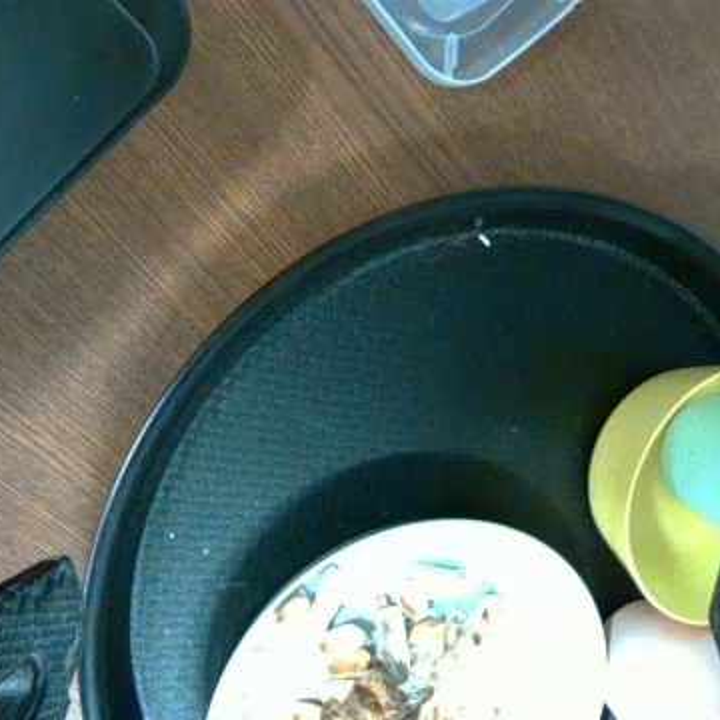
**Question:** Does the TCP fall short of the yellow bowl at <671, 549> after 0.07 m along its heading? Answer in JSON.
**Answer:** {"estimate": true}

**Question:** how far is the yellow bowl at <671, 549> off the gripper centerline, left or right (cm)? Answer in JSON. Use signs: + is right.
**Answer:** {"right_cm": 12.6}

